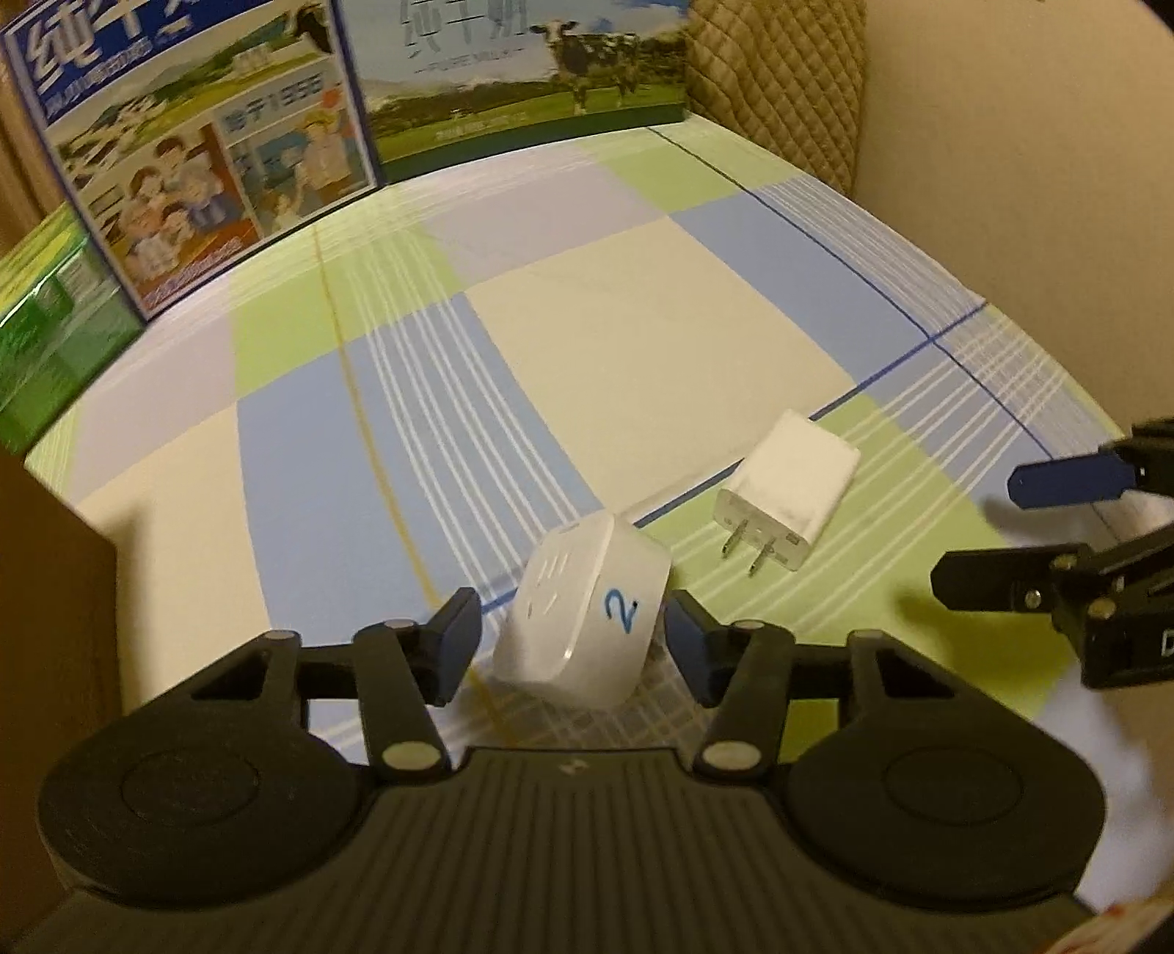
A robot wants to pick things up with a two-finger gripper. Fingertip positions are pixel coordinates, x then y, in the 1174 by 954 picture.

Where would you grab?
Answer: [[718, 462], [841, 547]]

